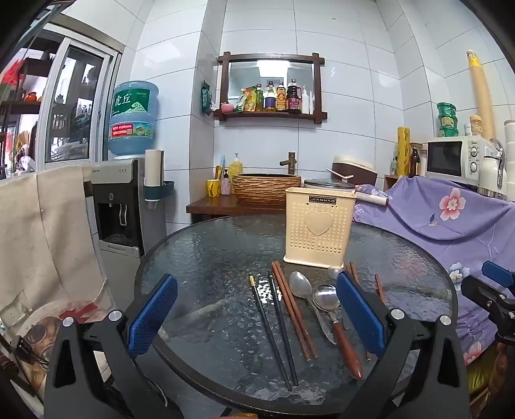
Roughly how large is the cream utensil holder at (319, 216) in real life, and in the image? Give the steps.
Actual span ≈ 13.2 cm
Edges: (286, 225), (350, 230)
Span in the image = √((350 − 286)² + (230 − 225)²) = 64 px
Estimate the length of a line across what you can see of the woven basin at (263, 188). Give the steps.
Actual span ≈ 14.7 cm
Edges: (266, 173), (266, 203)
Span in the image = 203 − 173 = 30 px
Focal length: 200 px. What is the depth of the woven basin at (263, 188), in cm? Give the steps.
Distance = focal length × actual span / span in the image = 200 × 14.7 / 30 = 98.0 cm
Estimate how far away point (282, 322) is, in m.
0.245
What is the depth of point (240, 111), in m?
1.174
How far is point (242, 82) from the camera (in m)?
1.206
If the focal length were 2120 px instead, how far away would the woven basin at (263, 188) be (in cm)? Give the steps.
Distance = focal length × actual span / span in the image = 2120 × 14.7 / 30 = 1038.8 cm
